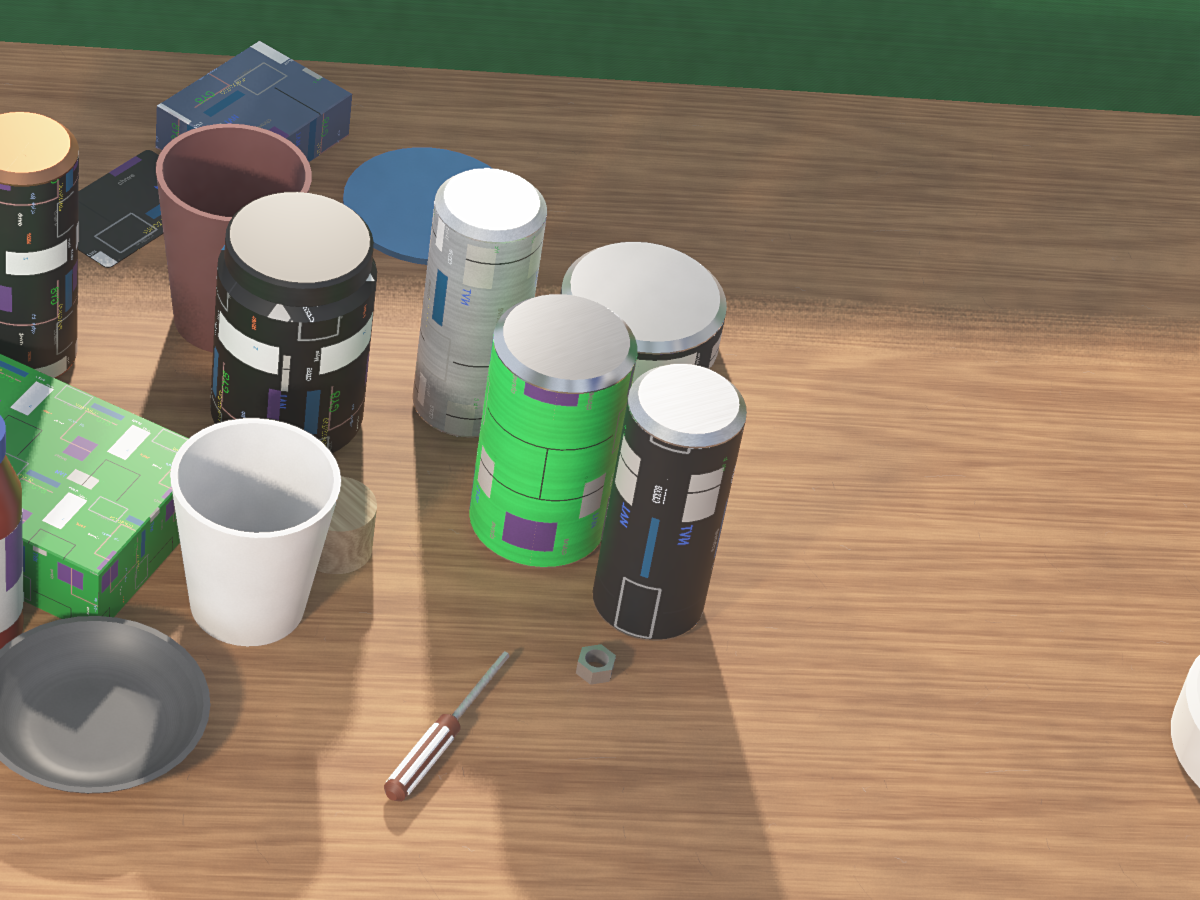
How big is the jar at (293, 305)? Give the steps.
Real span ≈ 10.8 cm
Edge pixels: (282, 421), (305, 193)
Span in pixels = √((305 − 282)² + (421 − 193)²) = 229 px
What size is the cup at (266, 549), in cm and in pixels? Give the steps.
Real span ≈ 10.1 cm
Edge pixels: (246, 419), (280, 638)
Span in pixels = √((280 − 246)² + (638 − 419)²) = 222 px
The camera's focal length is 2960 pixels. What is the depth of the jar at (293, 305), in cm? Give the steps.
Depth = focal length × real span / span in pixels = 2960 × 10.8 / 229 = 139.6 cm
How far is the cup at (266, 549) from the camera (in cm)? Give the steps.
Depth = focal length × real span / span in pixels = 2960 × 10.1 / 222 = 134.7 cm
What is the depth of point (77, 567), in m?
1.317
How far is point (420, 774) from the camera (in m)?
1.297
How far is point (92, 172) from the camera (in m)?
1.576
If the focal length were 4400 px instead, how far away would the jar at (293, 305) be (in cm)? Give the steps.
Depth = focal length × real span / span in pixels = 4400 × 10.8 / 229 = 207.5 cm
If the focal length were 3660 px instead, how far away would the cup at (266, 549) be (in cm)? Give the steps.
Depth = focal length × real span / span in pixels = 3660 × 10.1 / 222 = 166.5 cm
